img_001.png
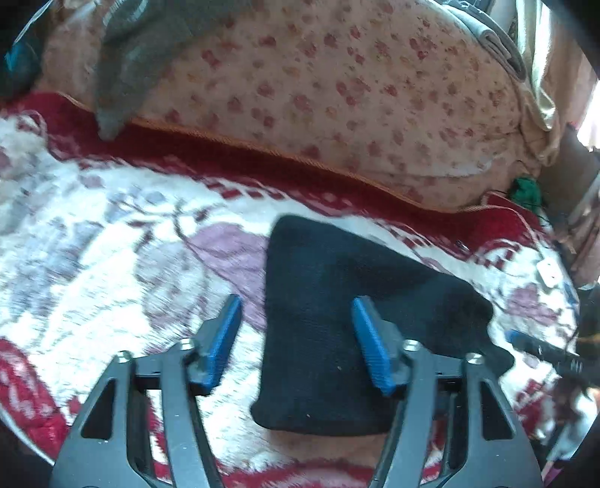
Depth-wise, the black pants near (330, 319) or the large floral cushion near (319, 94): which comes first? The black pants.
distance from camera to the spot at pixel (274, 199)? Approximately 308 mm.
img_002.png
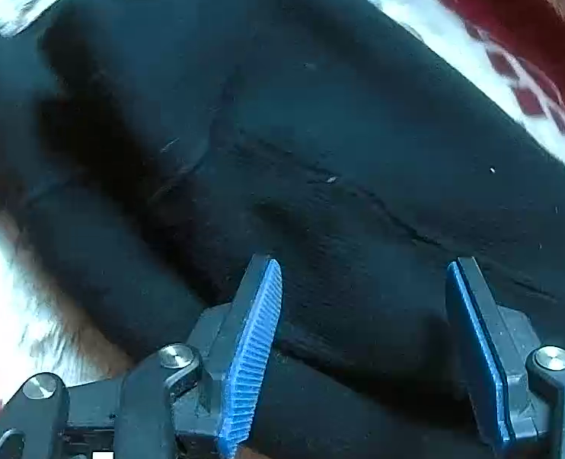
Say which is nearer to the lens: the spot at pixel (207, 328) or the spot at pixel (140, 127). The spot at pixel (207, 328).
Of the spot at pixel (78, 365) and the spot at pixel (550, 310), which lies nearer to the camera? The spot at pixel (78, 365).
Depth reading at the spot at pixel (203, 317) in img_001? Approximately 163 mm.
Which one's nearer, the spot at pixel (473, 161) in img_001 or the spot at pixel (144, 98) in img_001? The spot at pixel (144, 98) in img_001.
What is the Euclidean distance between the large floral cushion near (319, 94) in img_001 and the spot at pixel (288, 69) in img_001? Approximately 73 mm.
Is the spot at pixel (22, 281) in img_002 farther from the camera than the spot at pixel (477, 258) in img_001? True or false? False.
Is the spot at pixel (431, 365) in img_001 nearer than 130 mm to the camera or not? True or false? True.
